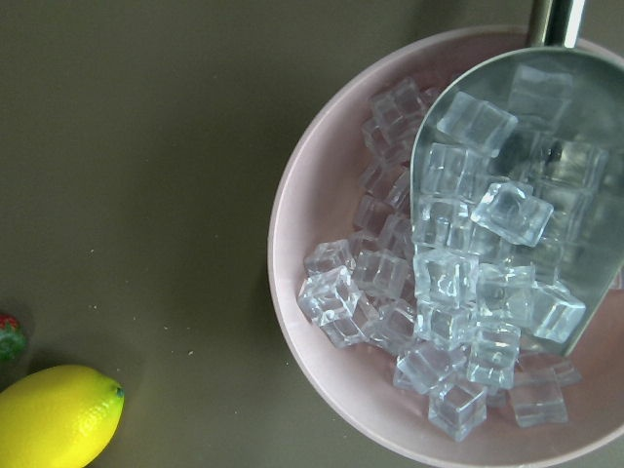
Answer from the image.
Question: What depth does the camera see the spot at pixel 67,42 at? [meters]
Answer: 0.304 meters

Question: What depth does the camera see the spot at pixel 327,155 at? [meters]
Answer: 0.233 meters

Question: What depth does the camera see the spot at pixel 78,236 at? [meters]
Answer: 0.316 meters

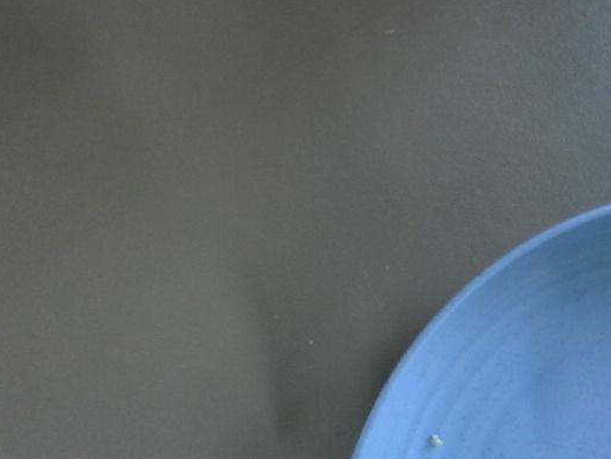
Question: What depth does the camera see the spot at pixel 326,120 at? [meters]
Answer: 0.190 meters

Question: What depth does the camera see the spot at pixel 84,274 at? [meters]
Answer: 0.186 meters

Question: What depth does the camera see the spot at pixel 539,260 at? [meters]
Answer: 0.167 meters

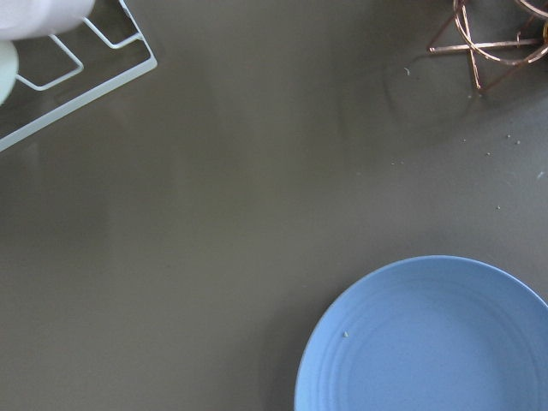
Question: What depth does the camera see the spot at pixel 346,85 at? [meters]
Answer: 0.365 meters

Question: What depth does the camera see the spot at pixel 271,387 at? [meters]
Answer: 0.332 meters

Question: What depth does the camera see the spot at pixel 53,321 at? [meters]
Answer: 0.333 meters

